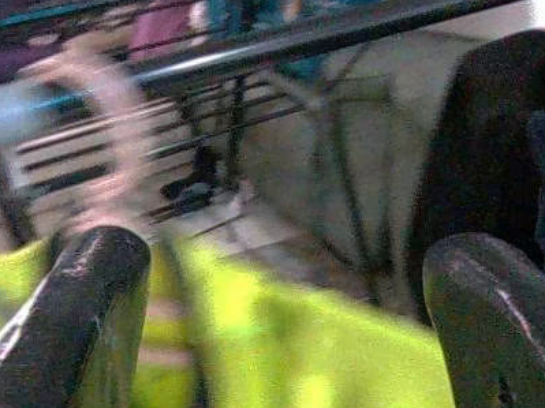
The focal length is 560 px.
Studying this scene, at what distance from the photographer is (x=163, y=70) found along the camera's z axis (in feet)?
0.773

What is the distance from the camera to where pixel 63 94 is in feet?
0.725

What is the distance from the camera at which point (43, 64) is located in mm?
226

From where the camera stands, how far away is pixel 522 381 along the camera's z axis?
0.069 meters

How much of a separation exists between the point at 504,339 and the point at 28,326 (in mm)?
61

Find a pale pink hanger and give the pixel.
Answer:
(118,119)

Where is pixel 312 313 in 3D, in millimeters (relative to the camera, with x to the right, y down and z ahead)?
(17, 47, 237)

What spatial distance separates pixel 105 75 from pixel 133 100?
0.014 m

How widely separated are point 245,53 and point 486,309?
19.7 centimetres

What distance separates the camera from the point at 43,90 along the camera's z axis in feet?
0.721

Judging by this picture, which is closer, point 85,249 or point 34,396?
point 34,396

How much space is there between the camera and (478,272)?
8.5 centimetres

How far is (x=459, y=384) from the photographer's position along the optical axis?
89 mm

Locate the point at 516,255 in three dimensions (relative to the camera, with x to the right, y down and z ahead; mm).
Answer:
(37, 8, 86)

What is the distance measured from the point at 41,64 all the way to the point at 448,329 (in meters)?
0.198

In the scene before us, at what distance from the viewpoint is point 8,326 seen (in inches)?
2.63
